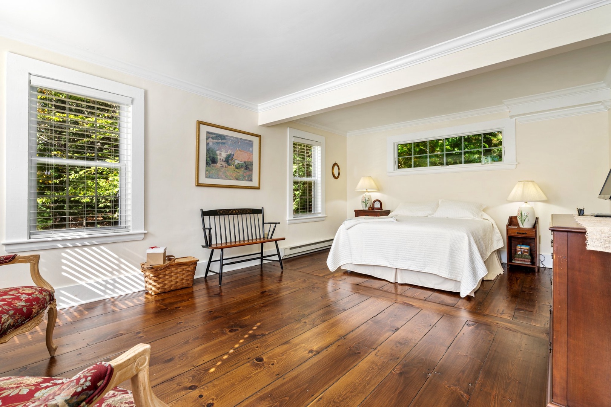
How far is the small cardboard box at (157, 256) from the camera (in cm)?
313.9
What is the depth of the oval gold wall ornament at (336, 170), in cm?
616.8
